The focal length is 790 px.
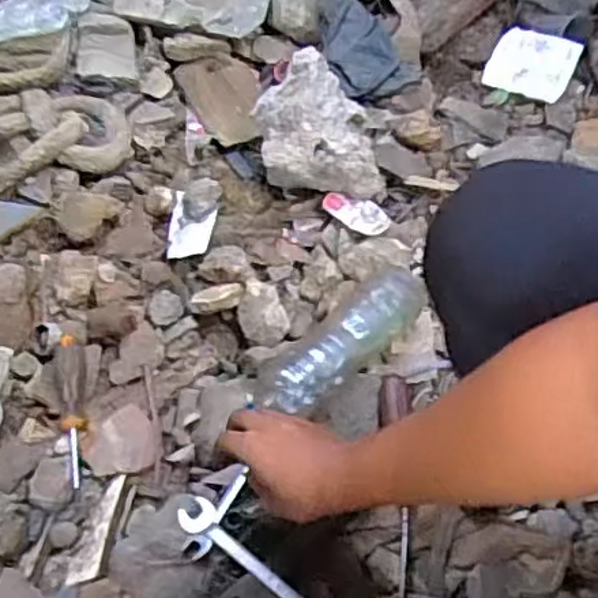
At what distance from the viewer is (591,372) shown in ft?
1.167

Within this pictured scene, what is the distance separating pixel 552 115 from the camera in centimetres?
96.7

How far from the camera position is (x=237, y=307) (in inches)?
32.67

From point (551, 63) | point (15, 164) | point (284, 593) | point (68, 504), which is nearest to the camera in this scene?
point (284, 593)

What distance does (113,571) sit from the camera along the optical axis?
685 millimetres

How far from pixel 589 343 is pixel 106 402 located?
535mm

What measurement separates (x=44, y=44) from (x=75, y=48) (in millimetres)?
39

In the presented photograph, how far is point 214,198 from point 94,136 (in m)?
0.164

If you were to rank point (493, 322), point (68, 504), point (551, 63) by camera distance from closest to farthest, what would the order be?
point (493, 322) → point (68, 504) → point (551, 63)

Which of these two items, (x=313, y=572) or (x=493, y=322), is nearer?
(x=493, y=322)

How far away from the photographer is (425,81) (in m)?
0.975

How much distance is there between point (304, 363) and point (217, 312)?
13.8 centimetres

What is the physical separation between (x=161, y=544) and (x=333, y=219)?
392 mm

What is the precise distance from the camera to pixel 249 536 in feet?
2.241

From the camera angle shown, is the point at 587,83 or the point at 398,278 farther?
the point at 587,83

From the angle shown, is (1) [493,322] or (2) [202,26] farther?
(2) [202,26]

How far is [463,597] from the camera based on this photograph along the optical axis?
2.203 ft

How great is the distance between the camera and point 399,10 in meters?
1.026

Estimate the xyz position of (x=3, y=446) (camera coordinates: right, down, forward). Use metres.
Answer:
(-0.284, 0.141, 0.752)

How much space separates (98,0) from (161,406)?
577 mm

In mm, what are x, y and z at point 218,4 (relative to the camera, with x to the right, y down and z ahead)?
(-105, -383, 1017)

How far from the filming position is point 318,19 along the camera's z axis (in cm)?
100.1

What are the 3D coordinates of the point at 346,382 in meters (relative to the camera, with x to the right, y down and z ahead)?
(0.046, 0.081, 0.771)
